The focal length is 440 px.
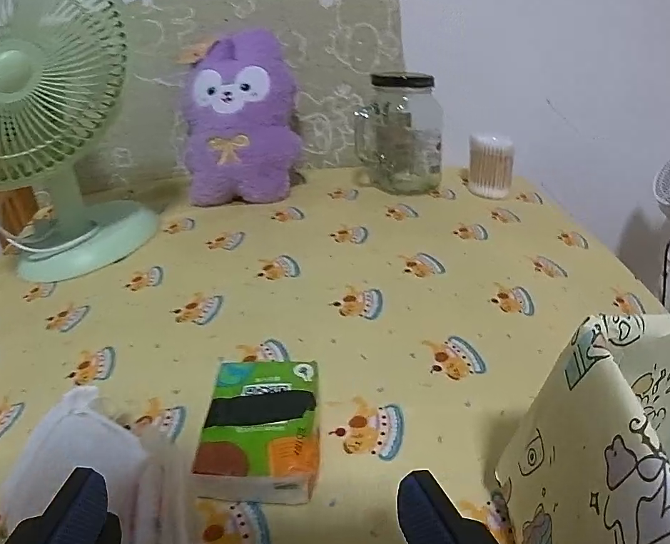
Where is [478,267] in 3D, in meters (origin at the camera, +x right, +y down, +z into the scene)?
(0.120, -0.007, 0.357)

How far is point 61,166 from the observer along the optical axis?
332 millimetres

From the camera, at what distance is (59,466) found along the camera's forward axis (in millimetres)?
142

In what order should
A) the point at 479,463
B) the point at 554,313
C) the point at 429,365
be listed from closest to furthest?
the point at 479,463 < the point at 429,365 < the point at 554,313

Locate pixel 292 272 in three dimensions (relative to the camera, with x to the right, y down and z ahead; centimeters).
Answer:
(-3.4, 0.1, 35.4)

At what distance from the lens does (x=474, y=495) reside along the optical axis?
0.176 meters

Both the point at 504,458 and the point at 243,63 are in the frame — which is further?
the point at 243,63

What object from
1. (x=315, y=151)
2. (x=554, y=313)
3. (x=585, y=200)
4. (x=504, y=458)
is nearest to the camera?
(x=504, y=458)

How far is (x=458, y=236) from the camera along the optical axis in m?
0.408

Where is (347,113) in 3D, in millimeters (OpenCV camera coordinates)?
(23, -217, 575)

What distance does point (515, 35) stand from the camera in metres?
0.531

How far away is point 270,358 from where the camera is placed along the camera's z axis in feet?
0.858

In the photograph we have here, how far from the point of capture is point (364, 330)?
286 mm

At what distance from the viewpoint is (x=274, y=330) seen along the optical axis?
0.286m

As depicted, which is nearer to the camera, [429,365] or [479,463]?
[479,463]

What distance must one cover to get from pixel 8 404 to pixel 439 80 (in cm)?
60.8

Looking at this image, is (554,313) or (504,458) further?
(554,313)

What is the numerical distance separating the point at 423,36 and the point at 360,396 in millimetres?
503

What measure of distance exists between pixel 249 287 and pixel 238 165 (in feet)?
0.640

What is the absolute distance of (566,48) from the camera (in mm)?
539

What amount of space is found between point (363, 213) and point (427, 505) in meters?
0.387

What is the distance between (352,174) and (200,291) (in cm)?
31.5

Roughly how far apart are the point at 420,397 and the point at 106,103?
13.57 inches
